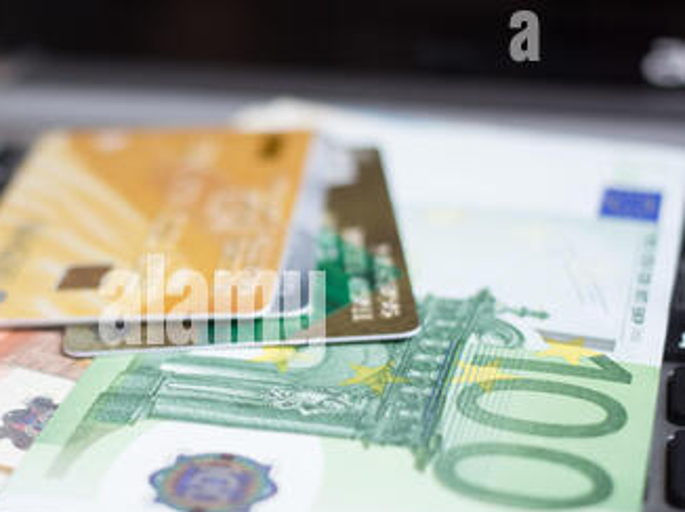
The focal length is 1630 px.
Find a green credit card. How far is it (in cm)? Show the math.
Location: (333, 288)
Edge pixels: (72, 355), (400, 250)
Span in the image = √((400 − 72)² + (355 − 250)²) = 344 px
Physical span ≈ 5.2 cm
Distance = focal length × physical span / span in the image = 1630 × 5.2 / 344 = 24.6 cm
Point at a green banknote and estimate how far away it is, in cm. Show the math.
Location: (366, 450)
Edge pixels: (32, 450), (644, 456)
Span in the image = √((644 − 32)² + (456 − 450)²) = 612 px
Physical span ≈ 8.2 cm
Distance = focal length × physical span / span in the image = 1630 × 8.2 / 612 = 21.8 cm
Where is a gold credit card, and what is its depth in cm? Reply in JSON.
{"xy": [139, 229], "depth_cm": 27.0}
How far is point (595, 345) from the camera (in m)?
0.237
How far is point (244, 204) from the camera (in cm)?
27.4
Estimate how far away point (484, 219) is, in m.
0.270
